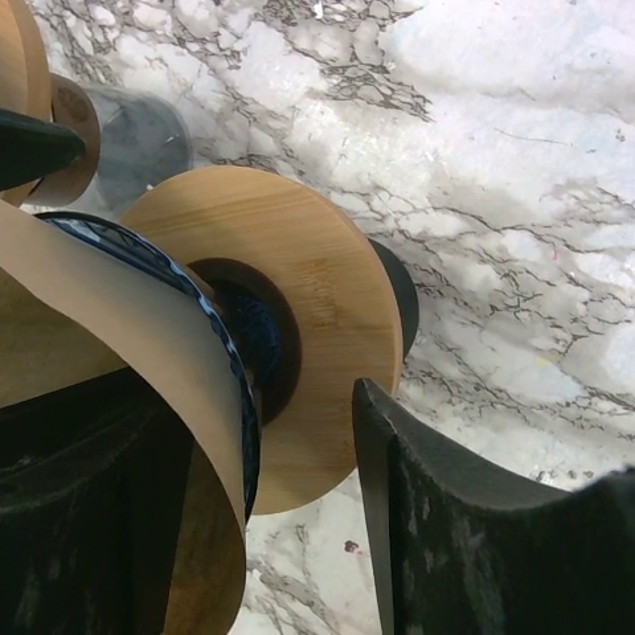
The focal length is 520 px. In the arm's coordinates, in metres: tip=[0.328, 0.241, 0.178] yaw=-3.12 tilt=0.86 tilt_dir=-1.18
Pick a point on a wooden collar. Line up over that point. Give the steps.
Wooden collar: pixel (315, 293)
Spot straight below the gripper: (297, 377)
Offset right in the picture ≈ 0.008 m
Offset up in the picture ≈ 0.028 m
Picture right, in the arm's axes = (cos(yaw), sin(yaw)) = (cos(-3.12), sin(-3.12)) = (-1.000, -0.022)
Picture up, in the arm's axes = (-sin(yaw), cos(yaw)) = (0.022, -1.000)
Move = offset right × picture right + offset up × picture up = 0.008 × (-1.000, -0.022) + 0.028 × (0.022, -1.000) = (-0.007, -0.028) m
Goal = tip + move = (0.328, 0.241) + (-0.007, -0.028) = (0.321, 0.213) m
Distance to move = √((-0.007)² + (-0.028)²) = 0.029 m
Lined up before the move (within 0.02 m)? 0.029 ≥ 0.02, so no
